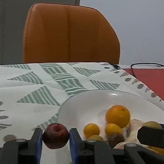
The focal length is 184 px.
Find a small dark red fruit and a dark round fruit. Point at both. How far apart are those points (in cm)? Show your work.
Small dark red fruit: at (55, 138), depth ≈ 13.5 cm
Dark round fruit: at (115, 138), depth ≈ 23.8 cm
Gap in the image plane ≈ 8.7 cm
Depth gap = 23.8 − 13.5 = 10.3 cm
Straight-line distance = √(gap in the image plane² + depth gap²) = √(8.7² + 10.3²) = 13.5 cm
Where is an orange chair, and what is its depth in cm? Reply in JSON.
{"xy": [71, 36], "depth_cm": 78.2}
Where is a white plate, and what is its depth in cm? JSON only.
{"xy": [78, 104], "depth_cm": 29.3}
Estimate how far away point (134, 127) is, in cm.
27.7
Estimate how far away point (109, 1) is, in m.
1.25
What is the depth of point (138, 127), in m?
0.27
